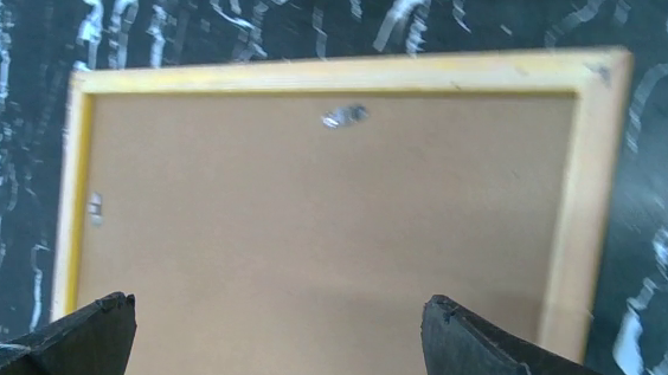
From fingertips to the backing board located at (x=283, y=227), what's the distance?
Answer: 13.5 centimeters
